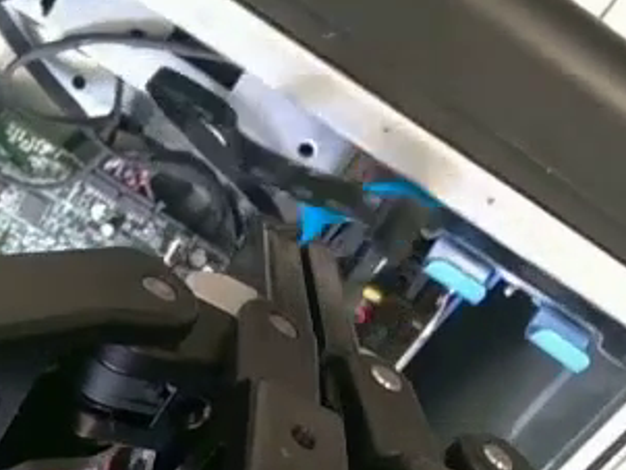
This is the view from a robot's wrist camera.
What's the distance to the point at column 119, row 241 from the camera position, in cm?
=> roughly 35.8 cm
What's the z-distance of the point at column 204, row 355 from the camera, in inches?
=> roughly 4.6 in
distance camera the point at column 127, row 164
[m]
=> roughly 0.340 m
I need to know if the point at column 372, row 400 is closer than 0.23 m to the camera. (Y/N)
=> Y
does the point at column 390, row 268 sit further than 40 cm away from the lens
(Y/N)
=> N
